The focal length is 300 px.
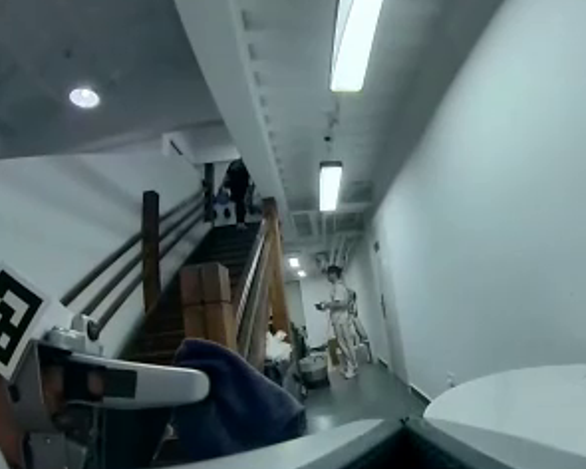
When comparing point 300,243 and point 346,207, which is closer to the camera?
point 346,207

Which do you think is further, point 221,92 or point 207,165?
point 207,165

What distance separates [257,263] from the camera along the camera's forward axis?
88.30 inches

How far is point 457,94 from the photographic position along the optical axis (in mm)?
1358

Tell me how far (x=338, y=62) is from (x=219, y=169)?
4.426 meters

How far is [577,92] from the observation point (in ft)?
1.990

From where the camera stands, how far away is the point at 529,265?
89.7 cm

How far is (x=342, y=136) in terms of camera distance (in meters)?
2.645

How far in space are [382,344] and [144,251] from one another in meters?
3.061

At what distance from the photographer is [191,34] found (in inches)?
54.07

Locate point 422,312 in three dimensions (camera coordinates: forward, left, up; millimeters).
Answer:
(2175, -999, -624)

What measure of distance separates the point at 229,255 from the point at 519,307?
136.88 inches

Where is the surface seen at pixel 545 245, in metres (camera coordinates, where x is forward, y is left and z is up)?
(0.806, -0.869, -0.016)

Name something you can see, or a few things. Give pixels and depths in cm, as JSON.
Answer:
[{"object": "cloth", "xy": [231, 396], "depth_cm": 22.2}]

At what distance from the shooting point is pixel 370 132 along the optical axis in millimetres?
2583

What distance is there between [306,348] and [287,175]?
2206mm

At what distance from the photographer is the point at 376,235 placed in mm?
3486

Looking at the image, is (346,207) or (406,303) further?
(346,207)
